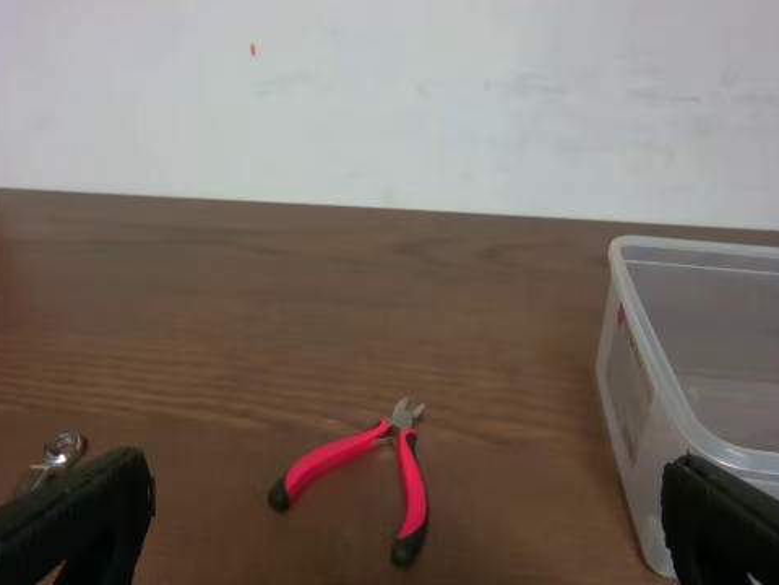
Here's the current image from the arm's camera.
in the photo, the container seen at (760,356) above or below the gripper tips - above
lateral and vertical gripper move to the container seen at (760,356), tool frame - 24.6 cm right; 12.8 cm down
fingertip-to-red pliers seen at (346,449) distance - 21.6 cm
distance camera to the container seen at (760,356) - 36.5 cm
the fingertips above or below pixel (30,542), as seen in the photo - above
